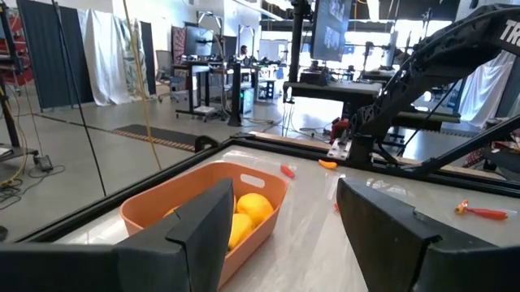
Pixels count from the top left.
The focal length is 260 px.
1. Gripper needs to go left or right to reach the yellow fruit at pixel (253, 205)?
left
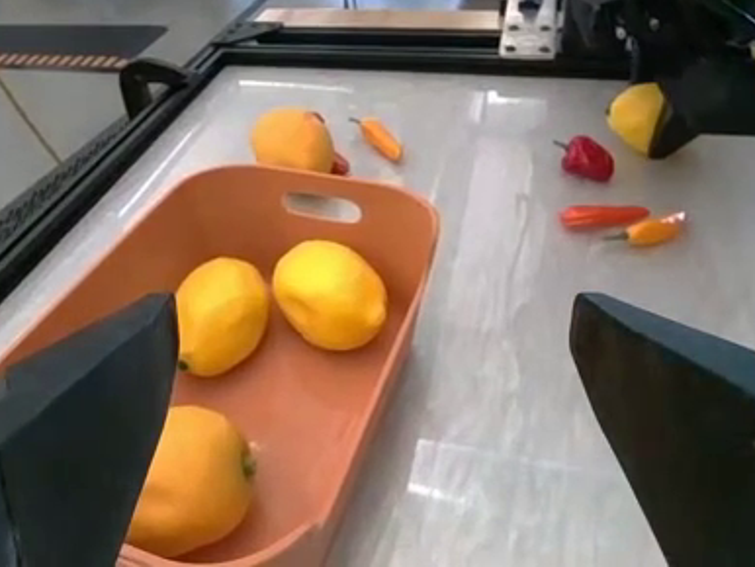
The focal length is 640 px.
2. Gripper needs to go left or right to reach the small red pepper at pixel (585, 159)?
right
